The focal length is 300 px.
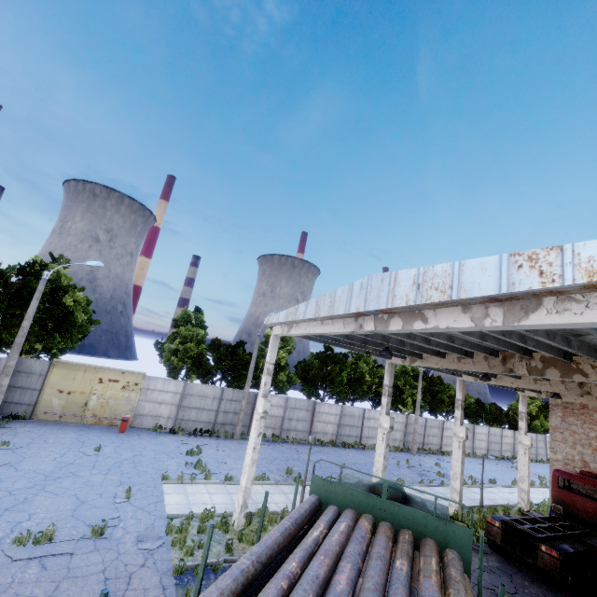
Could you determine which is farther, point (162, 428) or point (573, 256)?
point (162, 428)

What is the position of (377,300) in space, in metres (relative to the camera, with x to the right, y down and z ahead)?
(1.88, 0.06, 7.12)

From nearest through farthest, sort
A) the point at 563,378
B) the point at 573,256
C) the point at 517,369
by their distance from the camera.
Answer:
the point at 573,256
the point at 563,378
the point at 517,369

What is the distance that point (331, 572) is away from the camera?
442 cm

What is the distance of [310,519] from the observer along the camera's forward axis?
5980mm

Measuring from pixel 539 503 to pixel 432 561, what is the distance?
82.3ft

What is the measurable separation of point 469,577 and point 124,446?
18661 mm

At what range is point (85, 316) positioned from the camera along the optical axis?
1308 inches

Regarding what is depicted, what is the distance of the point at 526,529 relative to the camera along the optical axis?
12594 mm

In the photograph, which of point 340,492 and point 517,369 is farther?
point 517,369

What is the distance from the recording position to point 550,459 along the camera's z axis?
1992 centimetres

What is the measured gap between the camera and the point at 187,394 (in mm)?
23469

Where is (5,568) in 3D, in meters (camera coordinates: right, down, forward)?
(-7.56, 6.96, 7.70)

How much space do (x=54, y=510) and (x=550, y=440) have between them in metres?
27.5

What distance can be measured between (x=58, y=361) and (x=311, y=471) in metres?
18.6

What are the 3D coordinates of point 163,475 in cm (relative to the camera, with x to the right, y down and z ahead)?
(-643, 844, 1425)

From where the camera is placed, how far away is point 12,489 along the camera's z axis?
1123 cm

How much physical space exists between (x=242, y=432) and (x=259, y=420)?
1452cm

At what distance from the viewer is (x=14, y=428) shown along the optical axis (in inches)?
678

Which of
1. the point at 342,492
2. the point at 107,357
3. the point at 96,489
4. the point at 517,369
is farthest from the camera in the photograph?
the point at 107,357

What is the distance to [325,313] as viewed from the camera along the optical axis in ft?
29.9

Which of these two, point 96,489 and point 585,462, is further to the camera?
point 585,462

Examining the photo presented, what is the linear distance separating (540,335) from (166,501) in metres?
14.6
